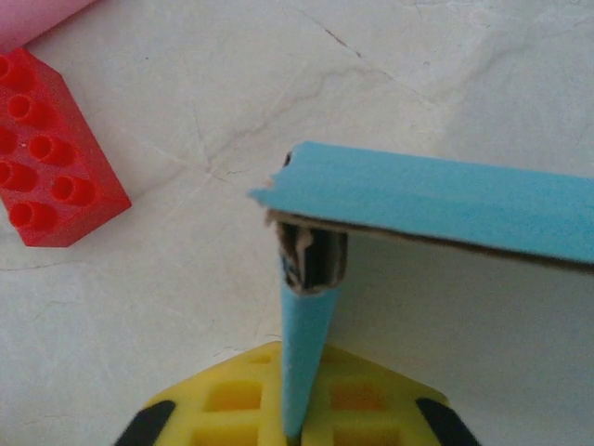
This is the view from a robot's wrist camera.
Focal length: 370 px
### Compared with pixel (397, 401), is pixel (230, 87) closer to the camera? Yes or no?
No

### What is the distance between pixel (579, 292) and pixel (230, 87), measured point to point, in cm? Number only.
14.4

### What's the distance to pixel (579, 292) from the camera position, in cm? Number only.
12.4

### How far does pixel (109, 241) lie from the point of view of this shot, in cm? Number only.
13.8

